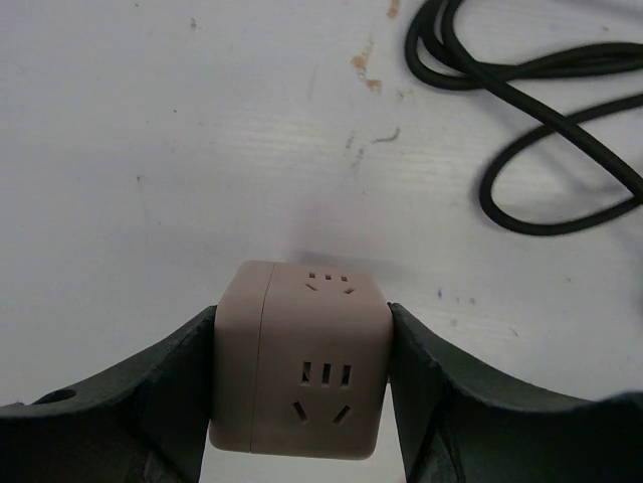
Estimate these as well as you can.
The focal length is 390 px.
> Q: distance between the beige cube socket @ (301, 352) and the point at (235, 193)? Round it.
around 13 cm
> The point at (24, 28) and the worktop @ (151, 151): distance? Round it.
around 10 cm
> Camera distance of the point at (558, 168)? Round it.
around 20 cm
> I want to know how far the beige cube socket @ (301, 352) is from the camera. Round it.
around 12 cm
